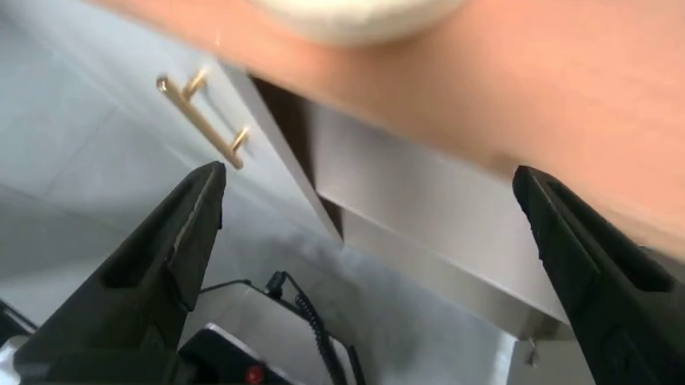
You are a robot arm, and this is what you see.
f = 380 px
[request] Looking at this photo, what's the depth of point (370, 187)? I need it in centimeters. Answer in a sentence.
[reply] That's 51.0 centimetres.
[request] Estimate depth: point (47, 300). I need it in centimeters. Tell me briefly.
[reply] Somewhere near 74.8 centimetres.
[request] Say which is more distant from the camera: point (570, 6) or point (441, 347). Answer in a sentence.
[reply] Point (441, 347) sits farther back.
[request] How far is point (421, 333) from where the picture was taken? I need it in centimeters. Tell me briefly.
[reply] Maybe 83.4 centimetres.
[request] Along the viewing direction, how far away is point (36, 177)? I need it in centimeters. Answer in a sentence.
[reply] It's 55.3 centimetres away.
[request] If I'm looking through this camera, how far away is point (8, 202)? I need it in centimeters. Tell me briefly.
[reply] Around 54.4 centimetres.
[request] I'd like to know the distance between point (8, 202) and point (570, 6). I need it in centimeters. Tell me briefly.
[reply] 70.0 centimetres
